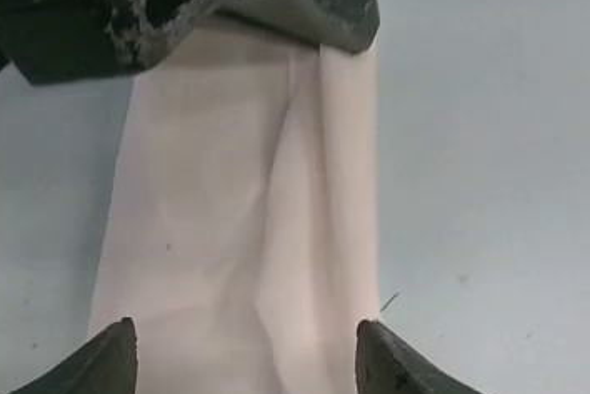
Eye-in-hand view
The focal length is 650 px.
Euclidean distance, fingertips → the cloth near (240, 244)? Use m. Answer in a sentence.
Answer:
The straight-line distance between the gripper tips and the cloth near (240, 244) is 0.05 m.
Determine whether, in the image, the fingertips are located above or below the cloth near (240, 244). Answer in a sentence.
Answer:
In the image, the fingertips are below the cloth near (240, 244).
